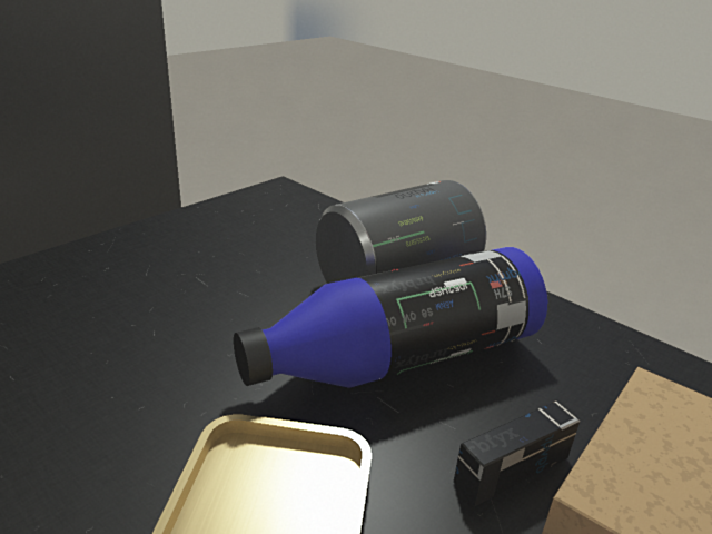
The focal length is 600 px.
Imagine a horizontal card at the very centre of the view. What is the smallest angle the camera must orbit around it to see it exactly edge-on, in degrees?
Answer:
30°
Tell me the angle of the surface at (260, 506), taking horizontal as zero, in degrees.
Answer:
0°
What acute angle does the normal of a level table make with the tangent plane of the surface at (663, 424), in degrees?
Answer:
90°
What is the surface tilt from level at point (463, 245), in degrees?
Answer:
81°
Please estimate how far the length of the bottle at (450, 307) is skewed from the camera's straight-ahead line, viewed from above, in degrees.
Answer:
62°
